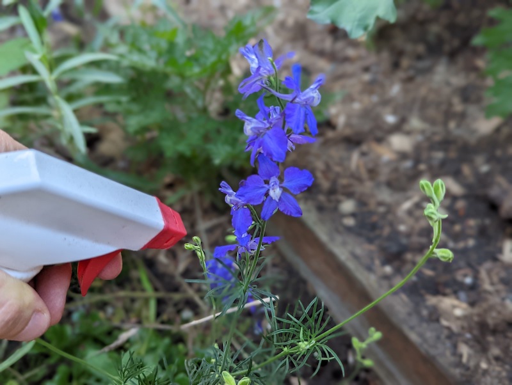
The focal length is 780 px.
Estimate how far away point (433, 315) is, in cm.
57.6
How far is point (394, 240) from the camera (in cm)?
63.4
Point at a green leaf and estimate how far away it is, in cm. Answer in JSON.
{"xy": [82, 61], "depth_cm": 61.3}
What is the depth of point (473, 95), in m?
0.735
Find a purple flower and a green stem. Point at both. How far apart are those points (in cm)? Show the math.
Purple flower: at (274, 188), depth ≈ 37.8 cm
Green stem: at (363, 309), depth ≈ 38.6 cm
Gap in the image plane ≈ 7.4 cm
Depth gap = 38.6 − 37.8 = 0.8 cm
Distance = √(gap in the image plane² + depth gap²) = √(7.4² + 0.8²) = 7.4 cm
